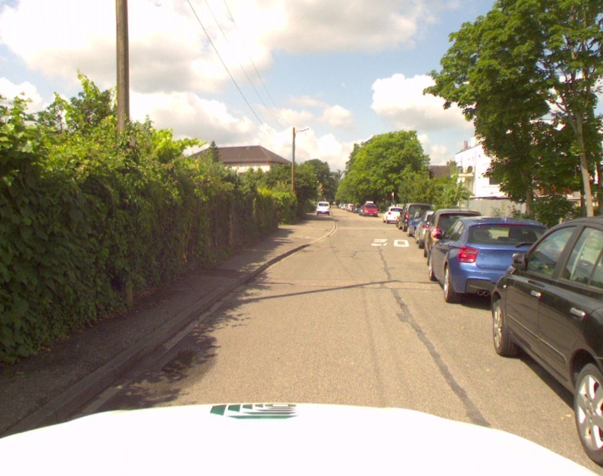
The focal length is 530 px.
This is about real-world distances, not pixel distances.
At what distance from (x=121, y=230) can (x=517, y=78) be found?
20.2 meters

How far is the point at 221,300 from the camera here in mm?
8704

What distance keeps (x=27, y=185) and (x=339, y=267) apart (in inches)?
377

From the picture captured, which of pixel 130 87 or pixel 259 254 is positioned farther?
pixel 259 254

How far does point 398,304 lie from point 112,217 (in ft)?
15.5

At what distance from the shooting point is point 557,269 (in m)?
4.45

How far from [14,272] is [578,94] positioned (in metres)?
24.0

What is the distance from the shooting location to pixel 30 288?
498 cm

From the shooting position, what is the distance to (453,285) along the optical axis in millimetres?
8696

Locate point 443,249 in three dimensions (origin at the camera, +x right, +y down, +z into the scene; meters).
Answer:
(2.48, 0.18, 9.94)

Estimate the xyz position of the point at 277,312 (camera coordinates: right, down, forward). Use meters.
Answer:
(-0.41, 1.06, 7.80)

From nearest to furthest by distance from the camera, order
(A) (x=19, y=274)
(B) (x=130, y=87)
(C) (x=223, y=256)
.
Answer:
(A) (x=19, y=274)
(B) (x=130, y=87)
(C) (x=223, y=256)

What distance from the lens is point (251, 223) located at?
19980 mm

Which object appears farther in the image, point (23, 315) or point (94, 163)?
point (94, 163)

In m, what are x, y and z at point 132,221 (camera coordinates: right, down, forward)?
(-2.28, -0.22, 6.81)

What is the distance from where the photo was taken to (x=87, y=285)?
5.96 metres

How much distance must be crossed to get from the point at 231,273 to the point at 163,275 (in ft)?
8.27

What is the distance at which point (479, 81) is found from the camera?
24.3 meters

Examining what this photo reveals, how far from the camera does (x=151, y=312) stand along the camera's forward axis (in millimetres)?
7075

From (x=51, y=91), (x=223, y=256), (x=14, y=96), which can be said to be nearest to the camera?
(x=14, y=96)

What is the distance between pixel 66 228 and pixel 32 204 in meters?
0.56

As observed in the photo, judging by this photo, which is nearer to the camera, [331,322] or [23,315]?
[23,315]

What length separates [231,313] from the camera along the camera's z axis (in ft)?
25.2
